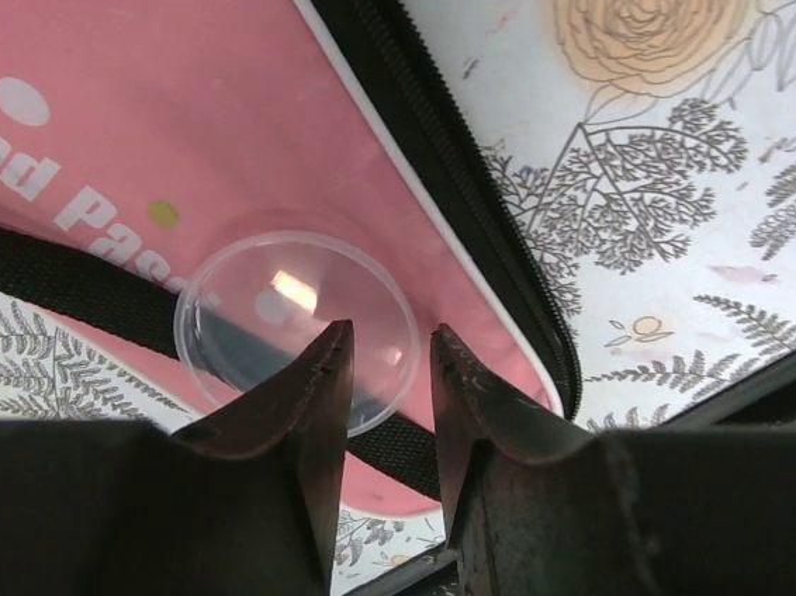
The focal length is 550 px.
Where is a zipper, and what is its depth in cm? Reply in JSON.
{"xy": [440, 149], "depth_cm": 12.2}
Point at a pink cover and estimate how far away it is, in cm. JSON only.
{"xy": [149, 111], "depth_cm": 12.4}
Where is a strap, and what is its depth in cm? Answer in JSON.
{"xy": [59, 279], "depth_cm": 14.7}
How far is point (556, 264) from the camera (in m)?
0.15
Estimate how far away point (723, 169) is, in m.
0.13
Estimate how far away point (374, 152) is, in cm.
12.2
